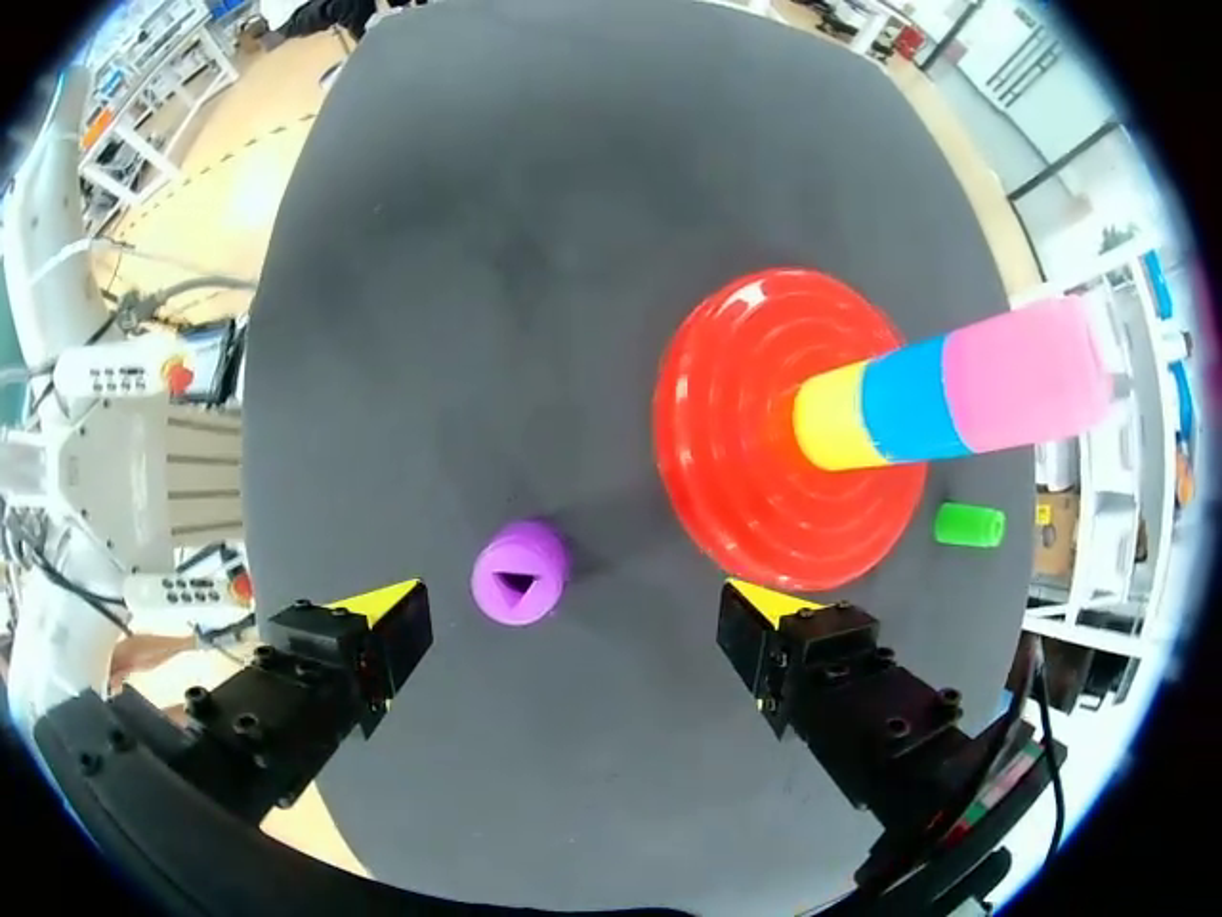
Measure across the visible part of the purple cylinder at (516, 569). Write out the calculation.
Physical size ≈ 3.0 cm
Endpoints: (490, 543), (554, 606)
Size in pixels = √((554 − 490)² + (606 − 543)²) = 90 px
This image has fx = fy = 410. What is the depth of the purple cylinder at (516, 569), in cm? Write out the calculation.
Distance from the camera = focal length × physical size / size in pixels = 410 × 3.0 / 90 = 13.7 cm
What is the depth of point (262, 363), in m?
0.182
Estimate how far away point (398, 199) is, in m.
0.192
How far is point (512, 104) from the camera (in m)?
0.200
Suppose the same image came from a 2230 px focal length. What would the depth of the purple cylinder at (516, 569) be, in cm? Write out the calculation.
Distance from the camera = focal length × physical size / size in pixels = 2230 × 3.0 / 90 = 74.3 cm
